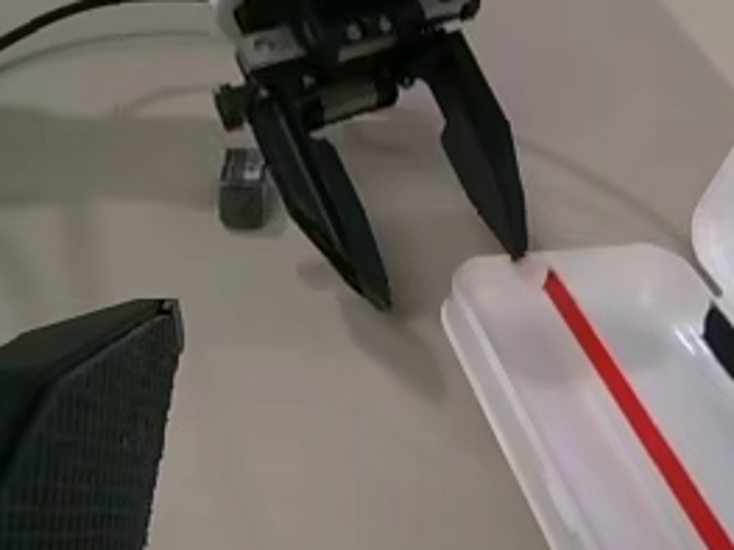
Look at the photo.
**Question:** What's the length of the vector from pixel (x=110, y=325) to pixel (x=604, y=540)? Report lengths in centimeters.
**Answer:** Approximately 21.2cm.

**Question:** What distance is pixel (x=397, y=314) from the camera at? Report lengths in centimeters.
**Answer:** Approximately 34.7cm.

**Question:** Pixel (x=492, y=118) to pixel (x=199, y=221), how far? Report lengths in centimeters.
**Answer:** Approximately 10.3cm.

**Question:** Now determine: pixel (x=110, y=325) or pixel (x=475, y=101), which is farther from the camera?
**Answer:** Pixel (x=475, y=101).

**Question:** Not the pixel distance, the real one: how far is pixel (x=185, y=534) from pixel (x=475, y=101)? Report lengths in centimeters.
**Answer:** Approximately 16.8cm.

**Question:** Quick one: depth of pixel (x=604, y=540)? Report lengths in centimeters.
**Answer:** Approximately 27.6cm.

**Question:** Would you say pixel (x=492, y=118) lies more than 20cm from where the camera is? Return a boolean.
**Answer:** True

